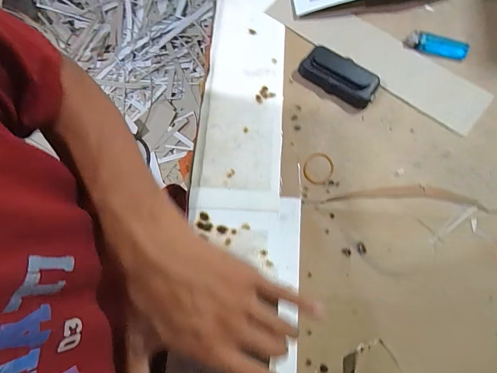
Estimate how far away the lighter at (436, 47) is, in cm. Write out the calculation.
Opposite edges: (405, 37), (467, 54)
True size ~ 8.9 cm
Size in the image = sqrt((467 - 405)**2 + (54 - 37)**2) = 64 px
Focal length ~ 320 px
Distance = focal length * true size / size in the image = 320 * 8.9 / 64 = 44.5 cm
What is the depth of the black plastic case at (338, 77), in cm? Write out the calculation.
Opposite edges: (305, 58), (374, 95)
True size ~ 10.6 cm
Size in the image = sqrt((374 - 305)**2 + (95 - 58)**2) = 78 px
Distance = focal length * true size / size in the image = 320 * 10.6 / 78 = 43.5 cm
